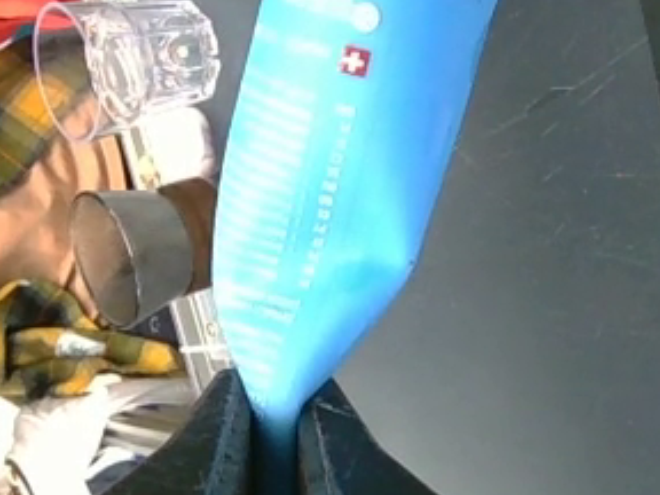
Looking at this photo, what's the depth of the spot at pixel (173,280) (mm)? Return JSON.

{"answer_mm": 519}

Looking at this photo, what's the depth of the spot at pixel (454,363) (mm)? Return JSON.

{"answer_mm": 481}

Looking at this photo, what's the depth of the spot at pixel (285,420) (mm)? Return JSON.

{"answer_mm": 124}

